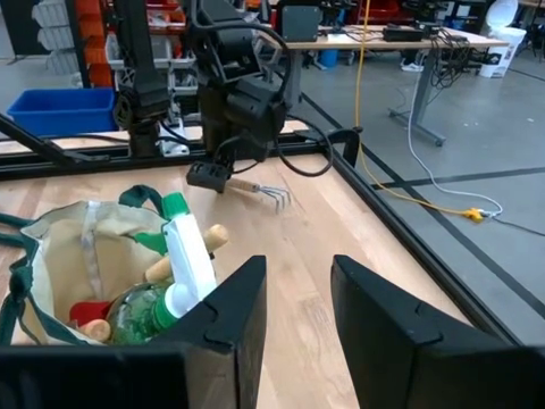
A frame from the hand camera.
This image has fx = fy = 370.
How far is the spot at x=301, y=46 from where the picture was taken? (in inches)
86.9 inches
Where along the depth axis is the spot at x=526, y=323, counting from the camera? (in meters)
1.549 meters
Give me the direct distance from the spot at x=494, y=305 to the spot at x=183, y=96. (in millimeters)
1981 millimeters
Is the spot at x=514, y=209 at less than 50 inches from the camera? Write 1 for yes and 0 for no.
0
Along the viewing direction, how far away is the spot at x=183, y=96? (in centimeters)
223.3 centimeters
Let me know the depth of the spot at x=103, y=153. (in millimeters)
711 millimeters
